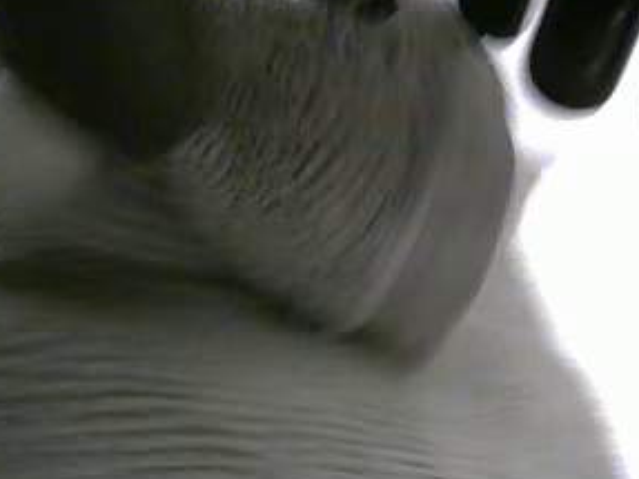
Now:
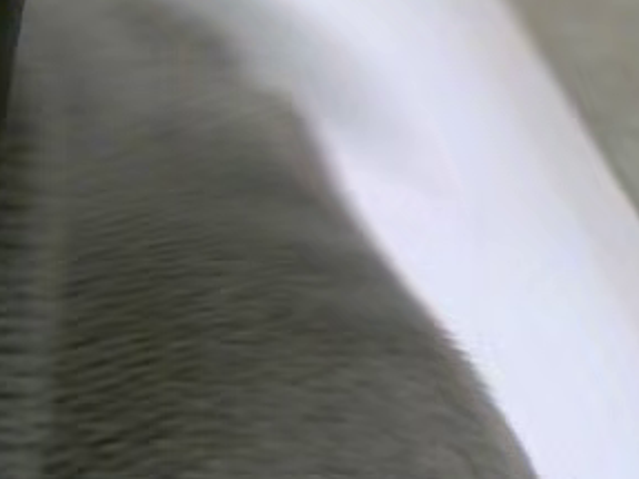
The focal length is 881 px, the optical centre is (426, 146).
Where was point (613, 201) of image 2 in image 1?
out of view
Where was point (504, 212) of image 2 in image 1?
out of view
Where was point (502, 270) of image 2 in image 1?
out of view
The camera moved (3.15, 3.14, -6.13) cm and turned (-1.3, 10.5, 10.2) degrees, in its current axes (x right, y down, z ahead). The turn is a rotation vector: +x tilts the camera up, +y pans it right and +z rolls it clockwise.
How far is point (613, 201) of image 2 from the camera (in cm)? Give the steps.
Same point in image 1: out of view, so can't triangulate
Depth by eye ≈ 72.9 cm
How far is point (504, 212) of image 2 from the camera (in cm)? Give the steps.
Same point in image 1: out of view, so can't triangulate
Depth by eye ≈ 52.2 cm
